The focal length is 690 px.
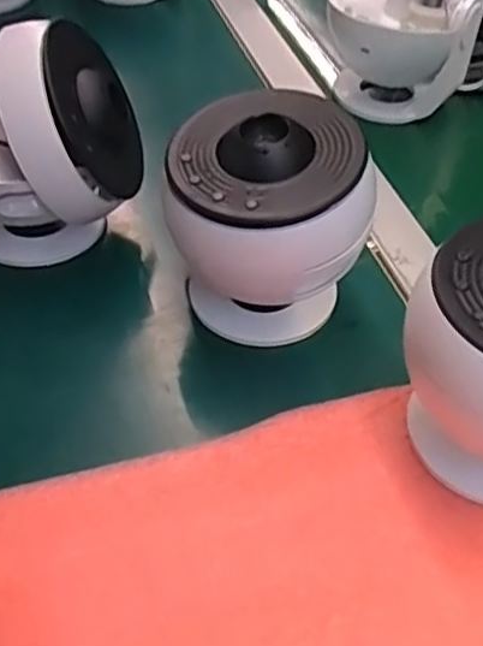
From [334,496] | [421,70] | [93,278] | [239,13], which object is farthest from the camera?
[239,13]

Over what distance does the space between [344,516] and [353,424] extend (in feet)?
0.186

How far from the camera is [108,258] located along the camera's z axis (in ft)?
1.590

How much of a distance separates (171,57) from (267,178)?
41.7 centimetres

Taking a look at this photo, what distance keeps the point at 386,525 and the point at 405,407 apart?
7.1cm

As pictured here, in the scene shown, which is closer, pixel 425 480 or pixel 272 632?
pixel 272 632

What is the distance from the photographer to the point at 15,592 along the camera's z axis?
303 mm

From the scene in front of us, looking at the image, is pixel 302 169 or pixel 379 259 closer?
pixel 302 169

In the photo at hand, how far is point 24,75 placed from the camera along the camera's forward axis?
440 millimetres

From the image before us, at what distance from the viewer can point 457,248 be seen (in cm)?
30.5

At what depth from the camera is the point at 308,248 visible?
349 mm

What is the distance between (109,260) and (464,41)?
0.320 metres

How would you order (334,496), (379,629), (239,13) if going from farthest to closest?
(239,13), (334,496), (379,629)

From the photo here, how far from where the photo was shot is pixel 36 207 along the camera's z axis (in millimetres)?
423

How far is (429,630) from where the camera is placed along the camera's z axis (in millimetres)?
289

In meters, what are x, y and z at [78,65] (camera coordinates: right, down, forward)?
(-0.094, -0.147, 0.418)

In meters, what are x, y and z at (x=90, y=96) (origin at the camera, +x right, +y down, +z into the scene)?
(-0.085, -0.127, 0.407)

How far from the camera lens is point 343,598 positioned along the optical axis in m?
0.299

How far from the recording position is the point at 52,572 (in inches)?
12.20

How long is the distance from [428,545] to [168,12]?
0.607 m

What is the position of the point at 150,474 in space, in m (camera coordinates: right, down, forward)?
(-0.046, 0.077, 0.345)

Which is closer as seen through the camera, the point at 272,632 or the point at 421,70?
the point at 272,632

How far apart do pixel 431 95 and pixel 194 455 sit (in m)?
0.380
